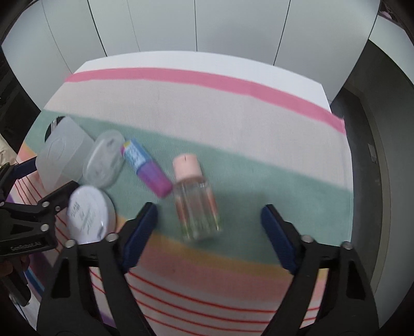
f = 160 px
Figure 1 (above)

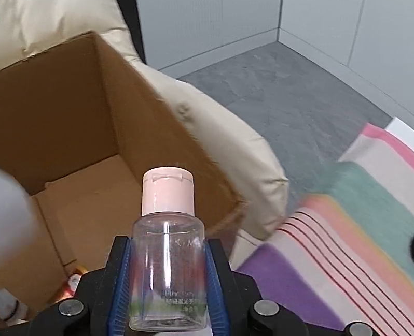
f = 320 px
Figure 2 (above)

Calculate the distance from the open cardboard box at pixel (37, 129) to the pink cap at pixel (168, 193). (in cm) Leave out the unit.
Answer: 32.5
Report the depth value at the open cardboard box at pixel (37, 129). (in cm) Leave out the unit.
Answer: 36.6
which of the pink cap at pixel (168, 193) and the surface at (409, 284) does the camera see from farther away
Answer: surface at (409, 284)
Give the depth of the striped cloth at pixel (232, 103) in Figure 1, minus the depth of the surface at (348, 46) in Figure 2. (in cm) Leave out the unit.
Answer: -104.2
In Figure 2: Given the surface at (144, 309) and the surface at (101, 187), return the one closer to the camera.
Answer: surface at (144, 309)
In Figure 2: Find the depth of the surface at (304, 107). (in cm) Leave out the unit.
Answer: 122.7
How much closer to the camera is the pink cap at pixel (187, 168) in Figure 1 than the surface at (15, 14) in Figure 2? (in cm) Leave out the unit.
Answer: 30.8
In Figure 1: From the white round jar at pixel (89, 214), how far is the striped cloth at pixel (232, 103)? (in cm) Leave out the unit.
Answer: 17.9
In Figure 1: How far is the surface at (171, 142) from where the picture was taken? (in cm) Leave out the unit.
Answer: 14.7
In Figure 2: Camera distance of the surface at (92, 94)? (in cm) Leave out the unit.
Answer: 38.4
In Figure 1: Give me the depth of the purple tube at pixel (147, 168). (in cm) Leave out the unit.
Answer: 11.8
